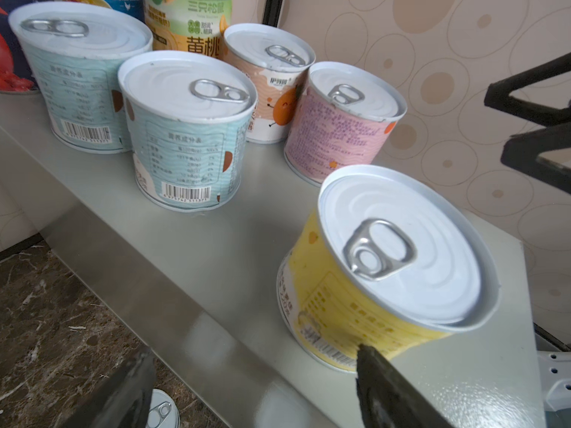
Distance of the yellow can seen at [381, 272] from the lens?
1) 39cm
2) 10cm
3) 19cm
2) 10cm
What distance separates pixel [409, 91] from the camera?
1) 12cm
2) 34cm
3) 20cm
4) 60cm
4) 60cm
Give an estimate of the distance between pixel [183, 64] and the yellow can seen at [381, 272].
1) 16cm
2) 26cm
1) 16cm
